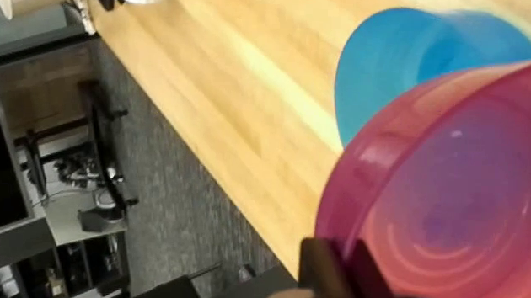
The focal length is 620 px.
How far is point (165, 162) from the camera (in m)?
4.024
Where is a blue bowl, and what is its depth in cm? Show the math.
Position in the image: (410, 45)
Endpoints: (335, 90), (497, 17)
Apparent span = √((497 − 335)² + (90 − 17)²) = 178 px
Physical span ≈ 8.9 cm
Depth = focal length × physical span ÷ apparent span = 620 × 8.9 ÷ 178 = 31.0 cm
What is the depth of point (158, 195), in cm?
446.6
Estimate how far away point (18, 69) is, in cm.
419.4
